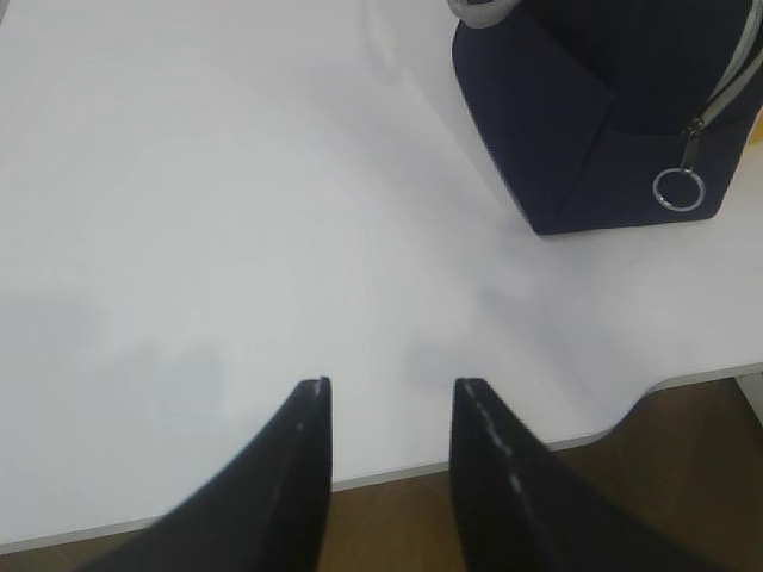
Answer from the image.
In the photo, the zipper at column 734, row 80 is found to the right of the gripper.
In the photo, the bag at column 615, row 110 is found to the right of the gripper.
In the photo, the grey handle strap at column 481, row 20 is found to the right of the gripper.
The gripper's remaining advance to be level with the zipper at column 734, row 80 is 0.189 m.
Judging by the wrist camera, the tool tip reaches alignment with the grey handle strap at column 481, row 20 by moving up.
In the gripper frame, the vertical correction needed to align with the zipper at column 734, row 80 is 0.058 m up.
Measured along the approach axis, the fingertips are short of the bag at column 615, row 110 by 0.189 m.
